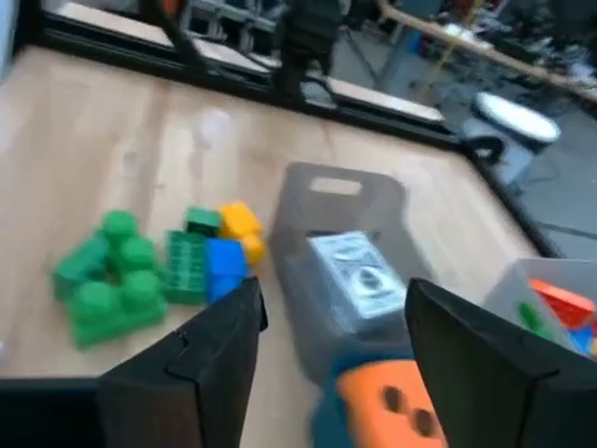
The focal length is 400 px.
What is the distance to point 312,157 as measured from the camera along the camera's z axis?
566mm

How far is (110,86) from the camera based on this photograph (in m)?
0.514

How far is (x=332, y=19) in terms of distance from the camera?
560mm

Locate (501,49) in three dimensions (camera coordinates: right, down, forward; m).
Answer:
(1.162, -0.998, 2.299)

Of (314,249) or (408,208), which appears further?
(408,208)

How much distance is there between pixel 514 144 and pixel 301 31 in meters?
1.778

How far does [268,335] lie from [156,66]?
0.429 meters

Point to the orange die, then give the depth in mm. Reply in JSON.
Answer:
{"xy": [392, 397], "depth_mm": 237}

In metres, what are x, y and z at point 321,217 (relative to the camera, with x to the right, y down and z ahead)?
(0.025, -0.007, 0.434)

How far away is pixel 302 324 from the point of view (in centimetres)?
34.7

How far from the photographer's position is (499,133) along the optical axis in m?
1.965

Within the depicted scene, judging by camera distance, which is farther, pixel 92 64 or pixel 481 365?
pixel 92 64

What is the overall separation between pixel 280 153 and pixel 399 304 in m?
0.275

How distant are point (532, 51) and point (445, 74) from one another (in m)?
1.772

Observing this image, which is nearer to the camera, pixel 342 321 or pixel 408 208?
pixel 342 321

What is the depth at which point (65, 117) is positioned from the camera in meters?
0.440

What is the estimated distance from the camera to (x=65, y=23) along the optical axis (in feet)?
1.795

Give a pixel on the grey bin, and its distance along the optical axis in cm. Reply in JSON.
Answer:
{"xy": [343, 254], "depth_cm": 37.5}

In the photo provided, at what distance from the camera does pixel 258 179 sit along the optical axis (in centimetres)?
48.3
